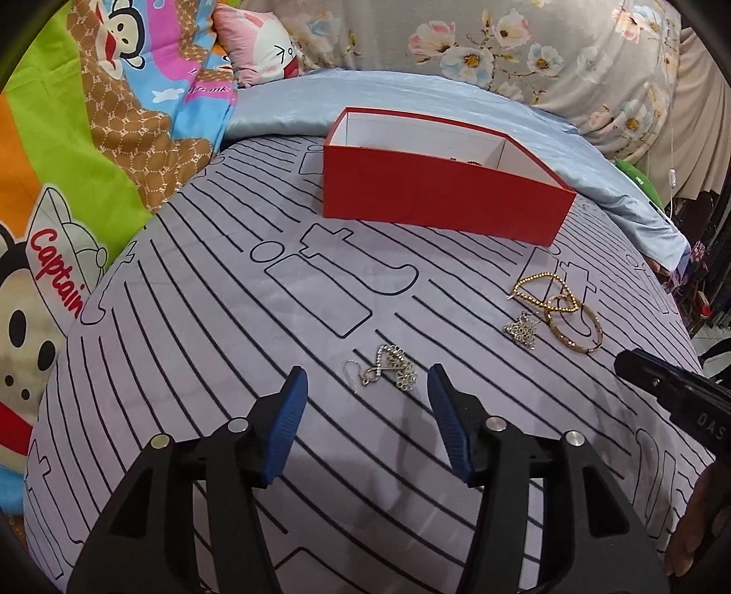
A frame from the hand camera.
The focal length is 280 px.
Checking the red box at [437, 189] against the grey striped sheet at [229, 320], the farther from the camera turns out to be the red box.
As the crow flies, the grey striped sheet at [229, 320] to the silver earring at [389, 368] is 0.10 m.
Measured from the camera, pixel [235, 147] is 0.35 m away.
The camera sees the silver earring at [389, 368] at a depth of 0.15 m.
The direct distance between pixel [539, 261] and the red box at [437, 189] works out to 0.12 m.
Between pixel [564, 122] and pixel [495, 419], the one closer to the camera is pixel [495, 419].
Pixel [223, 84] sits 0.42 m from the camera.
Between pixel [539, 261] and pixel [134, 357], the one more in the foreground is pixel [134, 357].
